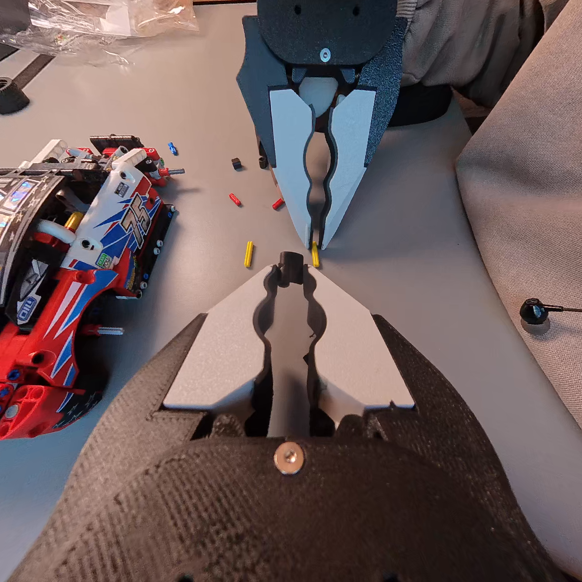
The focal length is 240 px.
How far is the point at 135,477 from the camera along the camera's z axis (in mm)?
47

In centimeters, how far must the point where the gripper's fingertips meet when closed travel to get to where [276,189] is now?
11.8

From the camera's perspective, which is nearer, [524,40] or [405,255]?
[405,255]

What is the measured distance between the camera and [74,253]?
15.1 cm

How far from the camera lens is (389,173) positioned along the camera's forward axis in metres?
0.24

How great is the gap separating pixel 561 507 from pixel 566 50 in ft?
0.83

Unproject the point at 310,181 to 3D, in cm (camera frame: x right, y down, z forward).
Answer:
(1.3, -7.4, 16.6)

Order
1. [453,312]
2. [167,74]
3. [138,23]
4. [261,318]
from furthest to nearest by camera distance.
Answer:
[138,23] → [167,74] → [453,312] → [261,318]

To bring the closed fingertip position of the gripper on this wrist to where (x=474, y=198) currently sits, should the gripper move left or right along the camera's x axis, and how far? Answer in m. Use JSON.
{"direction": "right", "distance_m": 0.149}

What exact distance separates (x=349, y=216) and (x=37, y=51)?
568 millimetres

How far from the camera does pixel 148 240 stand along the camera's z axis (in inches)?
8.03

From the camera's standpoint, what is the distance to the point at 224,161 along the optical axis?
0.844ft

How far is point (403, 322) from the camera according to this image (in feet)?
0.56

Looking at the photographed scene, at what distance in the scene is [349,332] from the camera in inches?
3.44

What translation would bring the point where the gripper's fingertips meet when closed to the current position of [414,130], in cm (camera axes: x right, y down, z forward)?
(13.4, -16.0, 11.3)

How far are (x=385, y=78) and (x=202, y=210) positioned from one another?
6.67 inches

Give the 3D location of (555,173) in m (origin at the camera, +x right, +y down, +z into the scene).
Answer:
(0.172, -0.076, 0.159)

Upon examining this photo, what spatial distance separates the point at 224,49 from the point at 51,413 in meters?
0.50

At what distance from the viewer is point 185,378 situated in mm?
71

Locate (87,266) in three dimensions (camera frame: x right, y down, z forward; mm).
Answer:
(-128, -15, 154)

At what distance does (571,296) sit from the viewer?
14.3 cm

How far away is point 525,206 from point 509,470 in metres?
0.17

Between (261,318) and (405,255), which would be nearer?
(261,318)

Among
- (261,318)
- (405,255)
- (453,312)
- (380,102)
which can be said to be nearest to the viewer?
(261,318)

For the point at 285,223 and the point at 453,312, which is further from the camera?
the point at 285,223

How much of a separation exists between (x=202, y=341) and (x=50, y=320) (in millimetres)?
110

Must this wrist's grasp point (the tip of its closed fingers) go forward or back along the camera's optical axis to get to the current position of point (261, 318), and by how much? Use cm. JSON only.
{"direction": "back", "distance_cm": 5.3}
